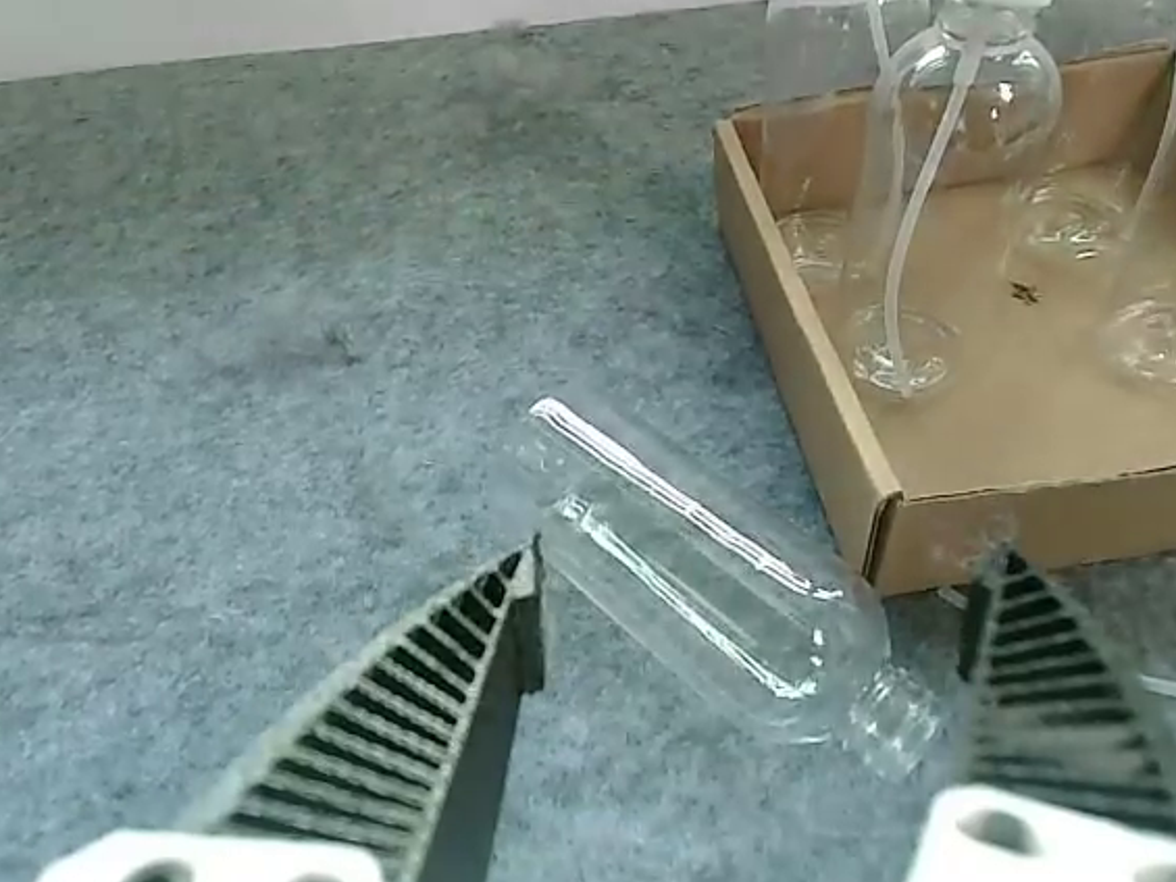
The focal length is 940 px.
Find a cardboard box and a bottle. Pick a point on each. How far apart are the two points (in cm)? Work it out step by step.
Cardboard box: pixel (1081, 439), depth ≈ 24.9 cm
Bottle: pixel (756, 616), depth ≈ 22.5 cm
Gap across the image ≈ 9.9 cm
Depth gap = 24.9 - 22.5 = 2.4 cm
Straight-line distance = √(gap across the image² + depth gap²) = √(9.9² + 2.4²) = 10.2 cm
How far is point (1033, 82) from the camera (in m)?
0.203
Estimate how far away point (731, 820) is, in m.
0.196
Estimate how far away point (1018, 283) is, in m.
0.288
